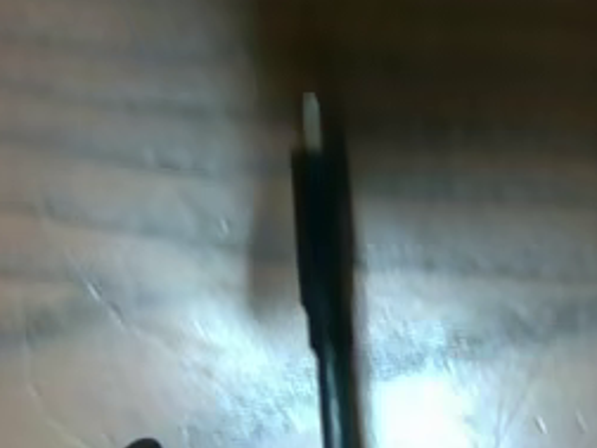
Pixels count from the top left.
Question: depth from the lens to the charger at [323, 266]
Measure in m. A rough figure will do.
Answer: 0.12 m.

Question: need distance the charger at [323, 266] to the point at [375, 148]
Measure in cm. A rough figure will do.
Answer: 2 cm.

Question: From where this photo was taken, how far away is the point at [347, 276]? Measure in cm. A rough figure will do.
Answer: 12 cm.

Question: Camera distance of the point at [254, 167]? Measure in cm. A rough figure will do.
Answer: 12 cm.

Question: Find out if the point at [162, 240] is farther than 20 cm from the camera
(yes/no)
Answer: No.

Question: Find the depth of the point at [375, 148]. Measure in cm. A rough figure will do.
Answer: 11 cm.

